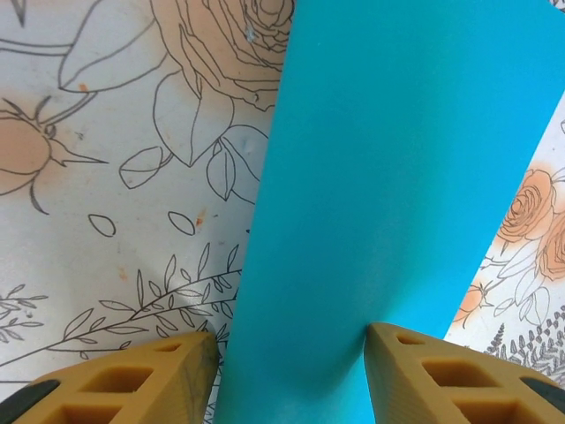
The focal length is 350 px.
Estimate the true distance between pixel column 311, row 398 and pixel column 523, row 349. No need to be exact.
Answer:
The real-world distance between pixel column 311, row 398 and pixel column 523, row 349 is approximately 12 cm.
which is nearer, pixel column 414, row 407 or pixel column 523, row 349
Answer:
Of pixel column 414, row 407 and pixel column 523, row 349, the camera is closer to pixel column 414, row 407.
Can you tell how far pixel column 353, row 187 is from the camera? No need to be exact.
Answer:
The camera sees pixel column 353, row 187 at a depth of 7 cm.
